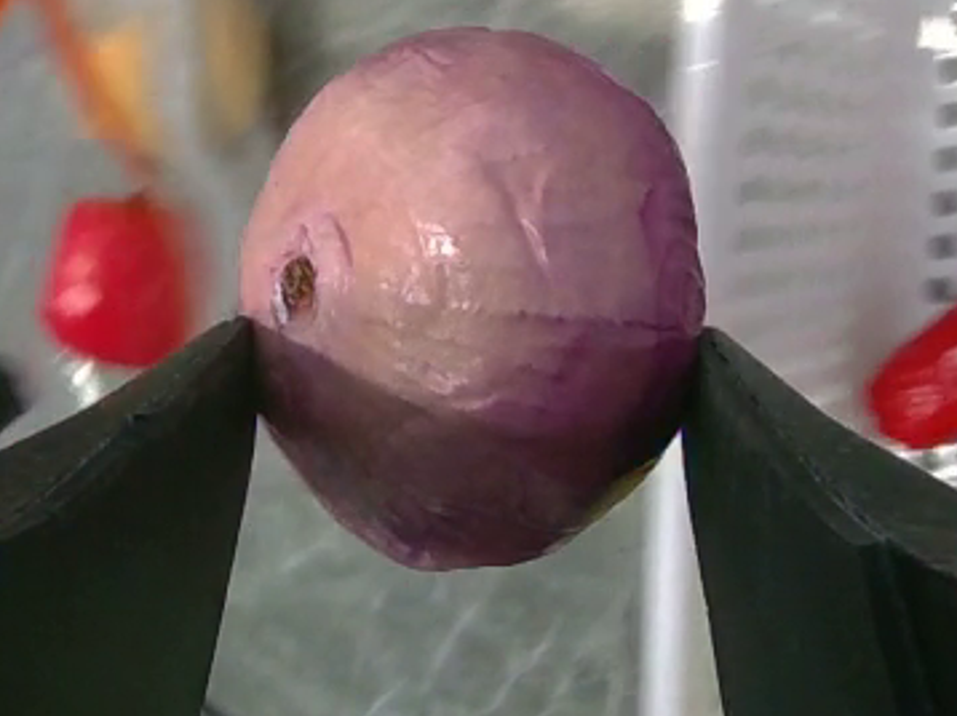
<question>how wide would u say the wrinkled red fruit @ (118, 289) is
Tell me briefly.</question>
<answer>Around 5.7 cm across.</answer>
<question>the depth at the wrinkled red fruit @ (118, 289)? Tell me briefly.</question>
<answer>The wrinkled red fruit @ (118, 289) sits about 41.4 cm away.</answer>
